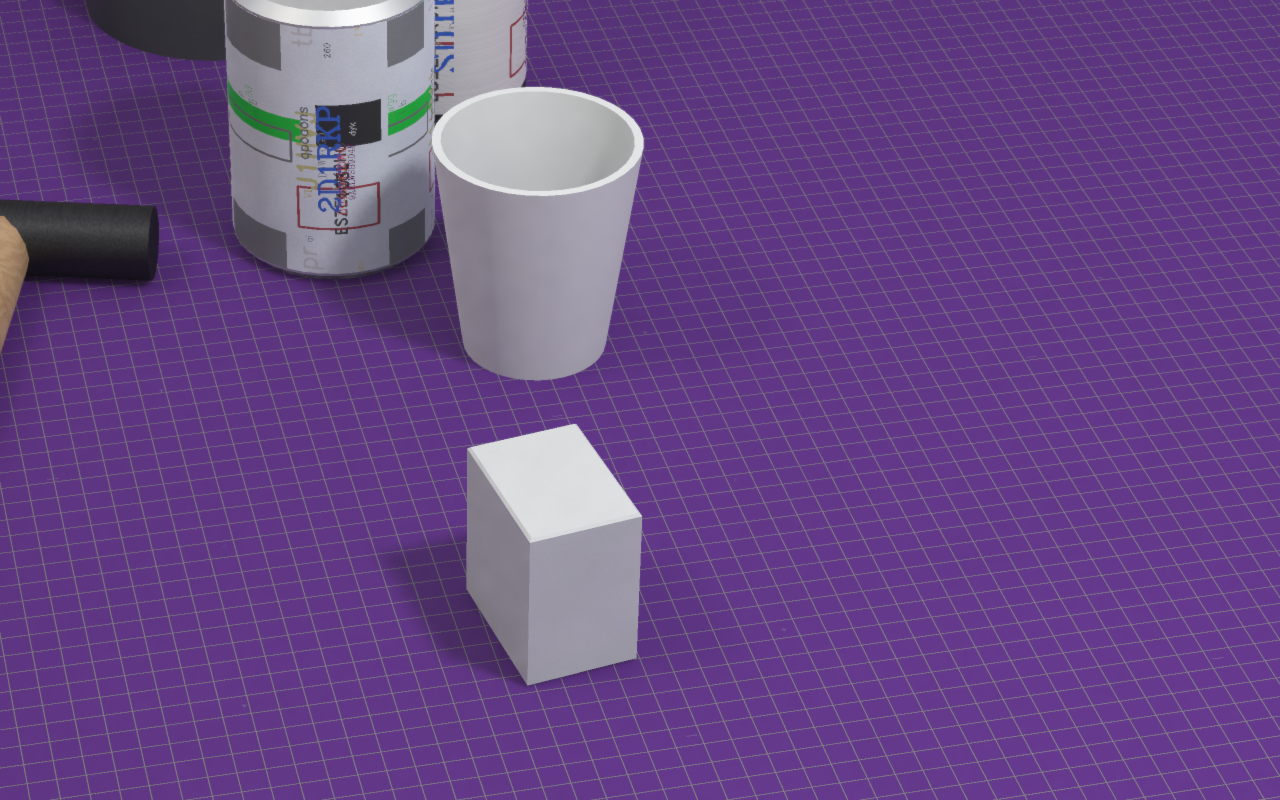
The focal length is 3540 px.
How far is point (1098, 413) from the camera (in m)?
1.224
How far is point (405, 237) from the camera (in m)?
1.278
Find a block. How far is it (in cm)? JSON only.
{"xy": [553, 553], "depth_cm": 106.7}
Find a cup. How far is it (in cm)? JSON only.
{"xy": [536, 241], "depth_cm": 118.7}
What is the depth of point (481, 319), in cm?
121.9
